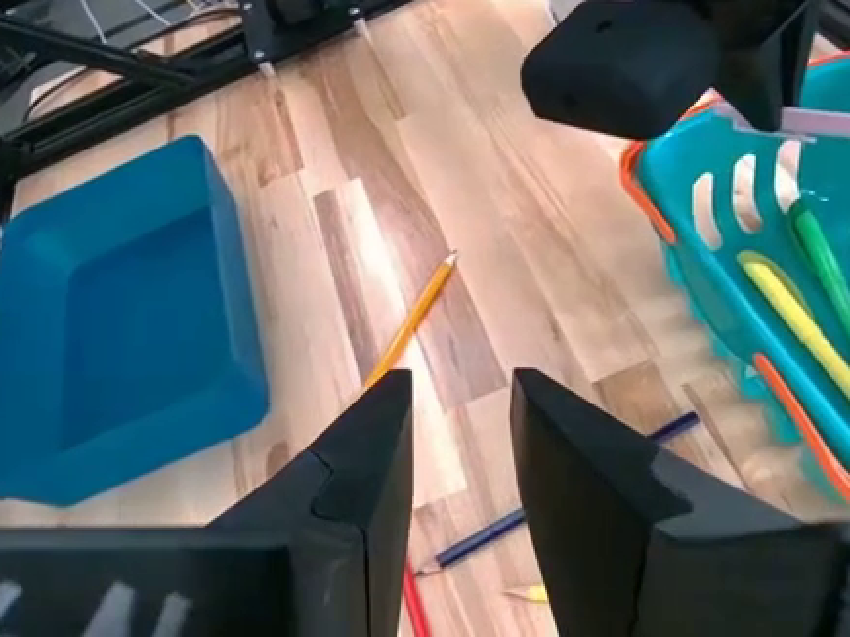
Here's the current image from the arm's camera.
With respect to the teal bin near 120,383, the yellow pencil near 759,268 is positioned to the right in the frame.
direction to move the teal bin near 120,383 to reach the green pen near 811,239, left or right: right
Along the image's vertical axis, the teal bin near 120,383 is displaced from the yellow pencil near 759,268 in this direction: down.
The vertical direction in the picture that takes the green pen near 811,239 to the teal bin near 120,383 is down.
